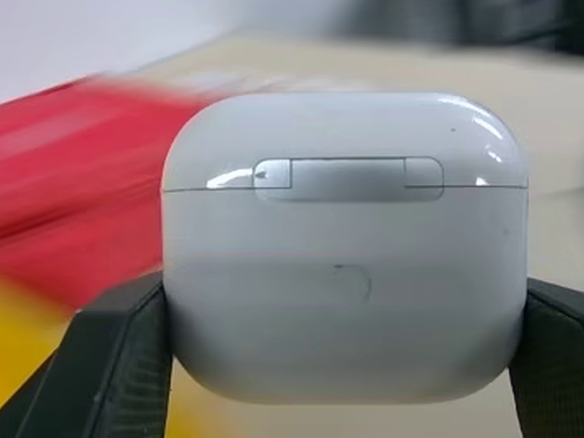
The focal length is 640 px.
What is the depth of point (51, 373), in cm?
6.9
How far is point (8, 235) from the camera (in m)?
0.306
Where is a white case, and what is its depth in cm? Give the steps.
Location: (344, 245)
Opposite edges: (163, 249), (526, 249)
Span in pixels = 526 - 163 = 363 px
True span: about 5.0 cm
Distance from the camera = focal length * true span / span in pixels = 640 * 5.0 / 363 = 8.8 cm
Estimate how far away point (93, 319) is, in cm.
8.1
